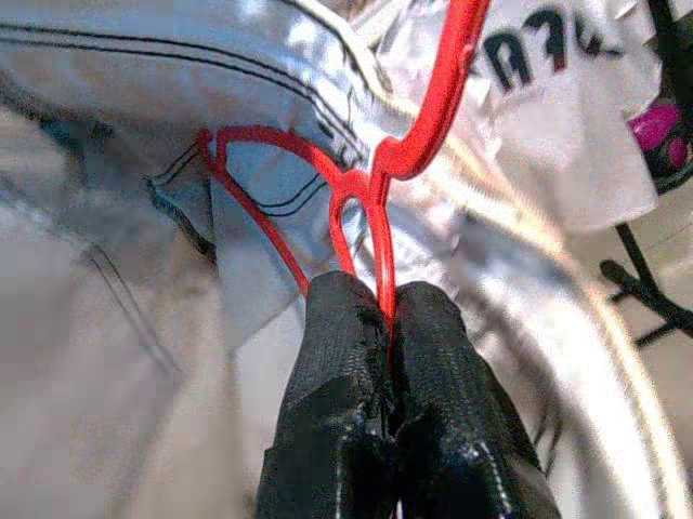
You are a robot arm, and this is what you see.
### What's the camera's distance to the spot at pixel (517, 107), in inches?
26.7 in

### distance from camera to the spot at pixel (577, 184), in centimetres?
70.9 cm

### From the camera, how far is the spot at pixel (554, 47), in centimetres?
61.7 cm

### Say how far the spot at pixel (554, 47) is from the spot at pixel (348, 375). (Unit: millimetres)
703 mm

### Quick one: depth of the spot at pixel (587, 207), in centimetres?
72.2 cm

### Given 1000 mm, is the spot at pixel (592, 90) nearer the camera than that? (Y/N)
Y

